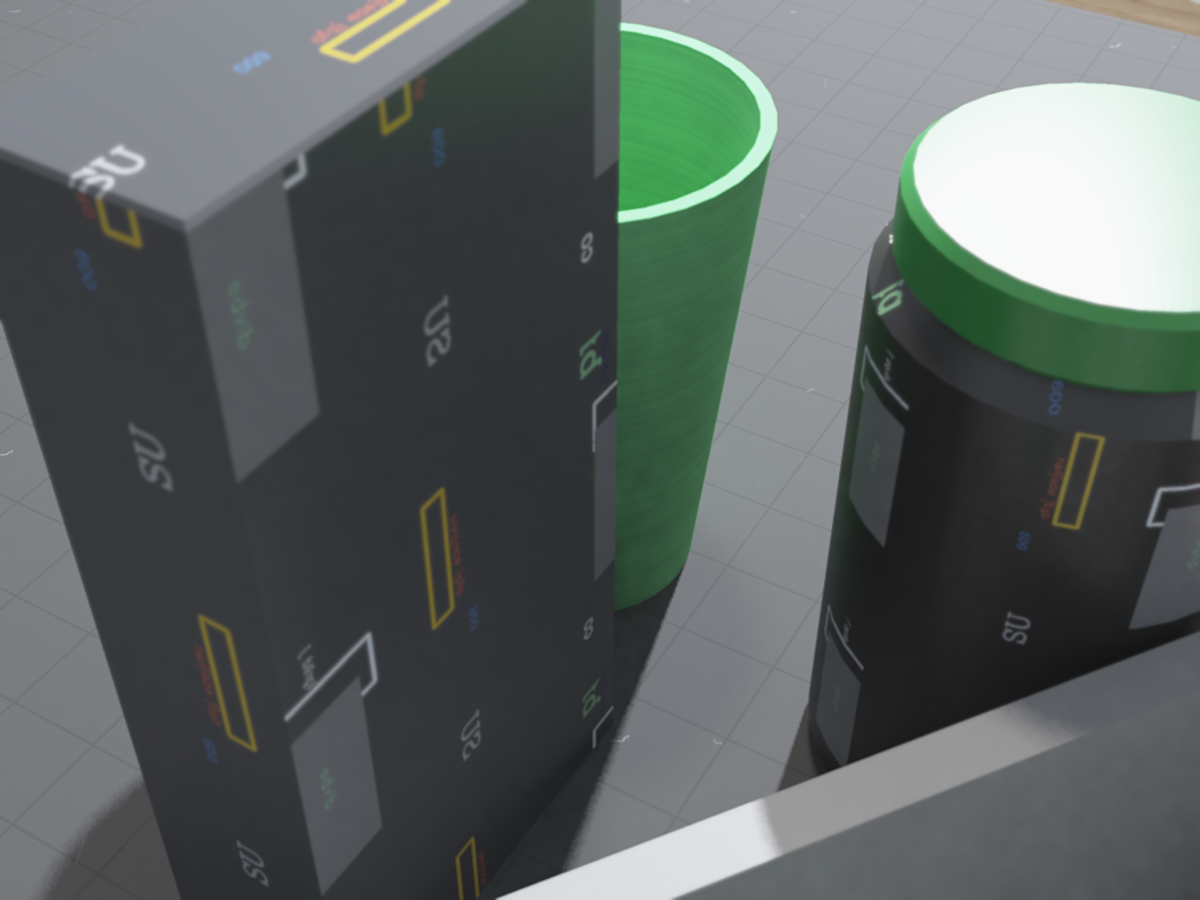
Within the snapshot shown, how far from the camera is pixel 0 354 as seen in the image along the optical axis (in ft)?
1.432

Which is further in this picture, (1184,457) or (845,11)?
(845,11)

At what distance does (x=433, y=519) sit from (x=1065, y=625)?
105mm

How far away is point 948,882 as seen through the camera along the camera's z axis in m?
0.257

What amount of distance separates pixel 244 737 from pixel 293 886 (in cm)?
3.6

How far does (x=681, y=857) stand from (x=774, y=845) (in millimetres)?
14

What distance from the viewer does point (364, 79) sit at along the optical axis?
0.190 meters

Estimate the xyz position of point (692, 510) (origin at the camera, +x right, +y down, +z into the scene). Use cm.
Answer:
(2.1, 1.4, 36.1)

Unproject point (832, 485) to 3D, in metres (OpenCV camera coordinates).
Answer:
(0.058, 0.009, 0.398)

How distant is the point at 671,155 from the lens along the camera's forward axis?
346mm

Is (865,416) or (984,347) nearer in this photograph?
(984,347)

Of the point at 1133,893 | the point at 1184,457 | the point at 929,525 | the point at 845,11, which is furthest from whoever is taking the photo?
the point at 845,11

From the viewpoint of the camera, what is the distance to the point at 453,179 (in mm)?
208

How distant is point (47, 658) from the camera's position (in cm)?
35.4

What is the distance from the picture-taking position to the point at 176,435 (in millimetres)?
192

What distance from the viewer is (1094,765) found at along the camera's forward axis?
0.253m

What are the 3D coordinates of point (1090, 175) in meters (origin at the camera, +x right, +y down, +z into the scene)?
(0.077, -0.043, 0.249)

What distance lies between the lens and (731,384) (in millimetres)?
427

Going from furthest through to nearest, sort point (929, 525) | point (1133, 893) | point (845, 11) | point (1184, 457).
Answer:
point (845, 11) → point (1133, 893) → point (929, 525) → point (1184, 457)

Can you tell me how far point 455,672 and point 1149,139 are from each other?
14.4cm

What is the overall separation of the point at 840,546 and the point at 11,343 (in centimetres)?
15.4

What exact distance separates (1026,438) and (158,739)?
14.3 centimetres

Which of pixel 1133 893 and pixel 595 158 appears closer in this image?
pixel 595 158
